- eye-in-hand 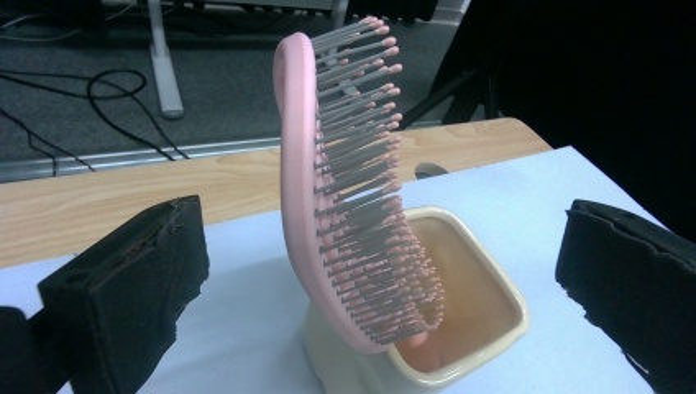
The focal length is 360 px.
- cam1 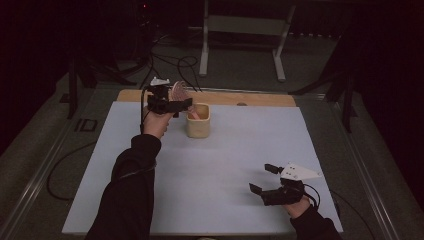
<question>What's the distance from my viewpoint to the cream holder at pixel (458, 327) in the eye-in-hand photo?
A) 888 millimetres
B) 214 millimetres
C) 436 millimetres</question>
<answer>B) 214 millimetres</answer>
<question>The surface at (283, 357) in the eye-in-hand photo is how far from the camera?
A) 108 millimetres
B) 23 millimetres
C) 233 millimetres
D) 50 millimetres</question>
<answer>C) 233 millimetres</answer>
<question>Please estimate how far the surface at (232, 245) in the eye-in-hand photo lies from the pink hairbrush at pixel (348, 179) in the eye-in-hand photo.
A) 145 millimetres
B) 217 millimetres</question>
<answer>B) 217 millimetres</answer>
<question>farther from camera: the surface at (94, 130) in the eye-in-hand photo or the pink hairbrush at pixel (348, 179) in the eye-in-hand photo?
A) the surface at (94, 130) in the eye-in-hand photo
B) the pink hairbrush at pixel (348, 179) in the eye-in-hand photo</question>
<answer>A) the surface at (94, 130) in the eye-in-hand photo</answer>
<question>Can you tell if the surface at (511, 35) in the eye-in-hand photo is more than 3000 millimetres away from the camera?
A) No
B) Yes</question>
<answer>A) No</answer>
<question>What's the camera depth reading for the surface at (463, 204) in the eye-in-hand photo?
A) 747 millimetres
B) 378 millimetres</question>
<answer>B) 378 millimetres</answer>
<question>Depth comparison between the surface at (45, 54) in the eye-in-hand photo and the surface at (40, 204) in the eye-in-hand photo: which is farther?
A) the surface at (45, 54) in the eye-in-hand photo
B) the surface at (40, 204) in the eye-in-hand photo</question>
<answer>A) the surface at (45, 54) in the eye-in-hand photo</answer>
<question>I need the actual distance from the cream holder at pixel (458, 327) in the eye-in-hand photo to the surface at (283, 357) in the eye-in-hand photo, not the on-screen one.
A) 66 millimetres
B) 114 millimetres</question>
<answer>B) 114 millimetres</answer>
